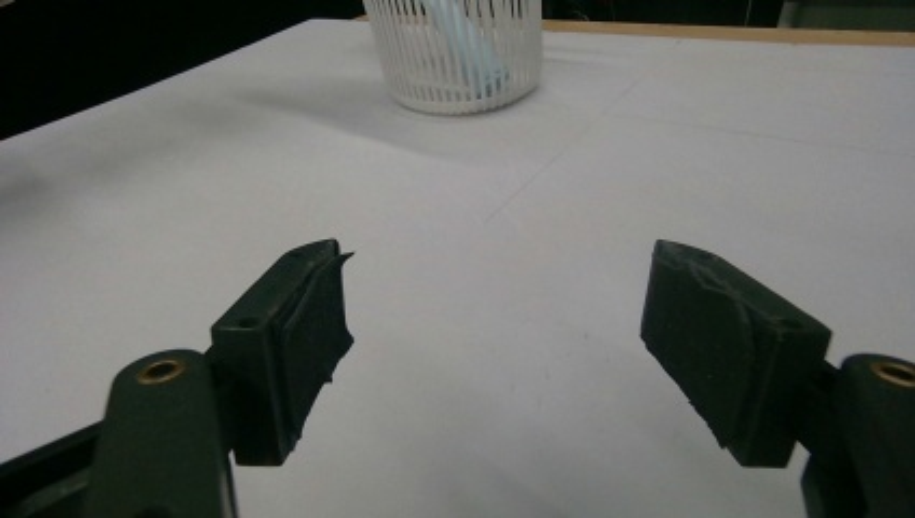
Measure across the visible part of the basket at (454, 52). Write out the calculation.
Actual size ≈ 11.8 cm
Edge pixels: (378, 58), (540, 58)
Size in the image = 540 - 378 = 162 px
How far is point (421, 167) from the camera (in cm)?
28.9
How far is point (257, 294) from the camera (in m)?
0.075
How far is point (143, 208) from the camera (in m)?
0.306
